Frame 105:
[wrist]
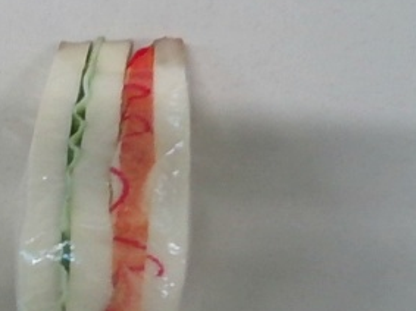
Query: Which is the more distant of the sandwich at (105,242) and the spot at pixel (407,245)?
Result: It would be the spot at pixel (407,245).
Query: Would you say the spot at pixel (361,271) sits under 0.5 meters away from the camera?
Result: yes
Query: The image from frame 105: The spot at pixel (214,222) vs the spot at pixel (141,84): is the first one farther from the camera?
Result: yes
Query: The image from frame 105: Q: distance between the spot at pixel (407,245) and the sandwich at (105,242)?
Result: 0.145 meters
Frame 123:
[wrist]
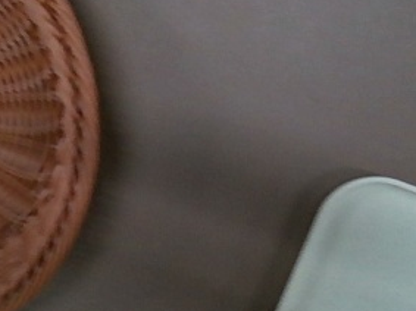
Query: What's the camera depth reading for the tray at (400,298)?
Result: 0.363 meters or so.
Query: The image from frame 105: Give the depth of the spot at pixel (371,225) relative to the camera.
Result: I'd say 0.241 meters.
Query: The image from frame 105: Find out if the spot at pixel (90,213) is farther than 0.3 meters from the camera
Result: no
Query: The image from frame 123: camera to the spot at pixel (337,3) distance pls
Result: Depth: 0.342 meters.
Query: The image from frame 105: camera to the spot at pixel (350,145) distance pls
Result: The camera is 0.232 meters from the spot at pixel (350,145).
